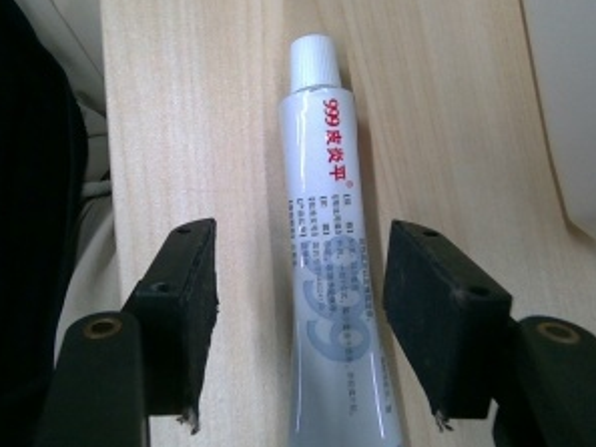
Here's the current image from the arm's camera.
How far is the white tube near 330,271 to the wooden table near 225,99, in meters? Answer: approx 0.068 m
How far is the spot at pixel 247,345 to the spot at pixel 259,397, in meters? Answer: approx 0.015 m
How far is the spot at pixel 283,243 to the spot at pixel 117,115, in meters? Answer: approx 0.072 m
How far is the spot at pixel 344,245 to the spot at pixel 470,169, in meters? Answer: approx 0.049 m
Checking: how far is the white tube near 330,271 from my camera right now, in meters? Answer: 0.114 m.
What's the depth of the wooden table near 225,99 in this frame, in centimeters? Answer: Roughly 14.2 cm.
